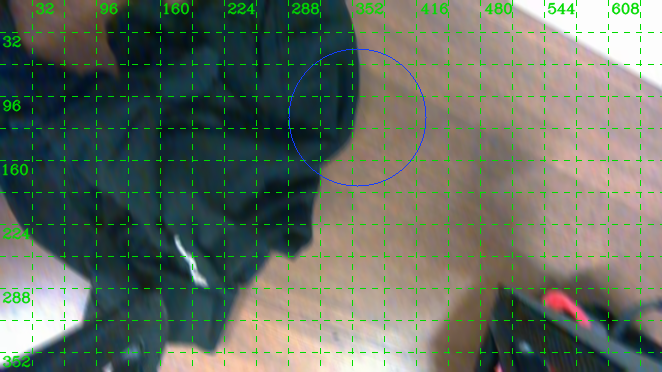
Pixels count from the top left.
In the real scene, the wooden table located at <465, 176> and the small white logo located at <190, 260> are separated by 28.6 cm, point to point.
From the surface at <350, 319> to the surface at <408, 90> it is 24.9 cm.
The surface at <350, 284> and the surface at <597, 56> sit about 39.1 cm from each other.
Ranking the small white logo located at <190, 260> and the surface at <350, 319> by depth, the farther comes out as the surface at <350, 319>.
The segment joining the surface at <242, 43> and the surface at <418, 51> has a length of 18.6 cm.
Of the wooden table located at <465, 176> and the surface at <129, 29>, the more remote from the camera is the wooden table located at <465, 176>.
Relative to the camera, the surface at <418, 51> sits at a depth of 36.5 cm.
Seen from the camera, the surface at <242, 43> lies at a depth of 31.7 cm.
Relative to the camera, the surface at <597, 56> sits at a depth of 39.1 cm.
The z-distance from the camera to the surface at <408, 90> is 36.2 cm.
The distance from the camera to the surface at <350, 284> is 34.4 cm.
